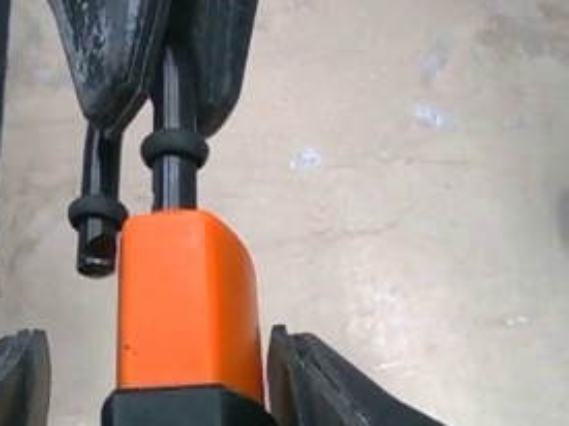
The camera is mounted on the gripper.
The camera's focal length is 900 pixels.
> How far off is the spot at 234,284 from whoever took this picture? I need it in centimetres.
Close to 12.5 centimetres.
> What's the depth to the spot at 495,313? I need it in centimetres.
Maybe 43.3 centimetres.
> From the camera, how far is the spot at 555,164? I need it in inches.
It's roughly 18.5 inches from the lens.
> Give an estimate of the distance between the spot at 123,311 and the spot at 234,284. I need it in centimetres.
approx 1.6 centimetres
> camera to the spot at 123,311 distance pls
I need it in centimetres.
About 12.0 centimetres.
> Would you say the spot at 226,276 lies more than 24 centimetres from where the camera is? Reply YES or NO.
NO
